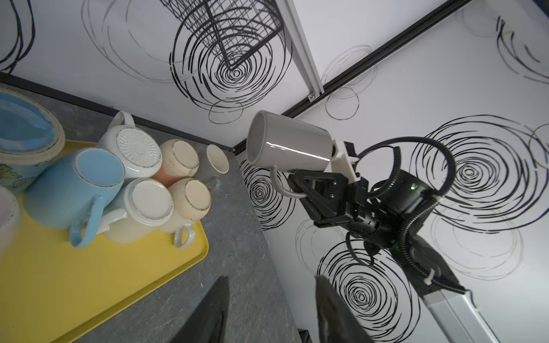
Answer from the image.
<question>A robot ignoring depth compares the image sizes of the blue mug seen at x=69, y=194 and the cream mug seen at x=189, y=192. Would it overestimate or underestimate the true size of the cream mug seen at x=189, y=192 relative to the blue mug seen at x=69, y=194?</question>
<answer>underestimate</answer>
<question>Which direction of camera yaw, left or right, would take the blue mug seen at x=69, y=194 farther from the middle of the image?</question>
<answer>right</answer>
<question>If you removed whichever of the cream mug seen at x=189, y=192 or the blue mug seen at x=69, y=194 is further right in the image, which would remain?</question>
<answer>the blue mug</answer>
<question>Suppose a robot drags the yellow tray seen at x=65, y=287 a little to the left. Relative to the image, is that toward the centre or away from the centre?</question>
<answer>away from the centre</answer>
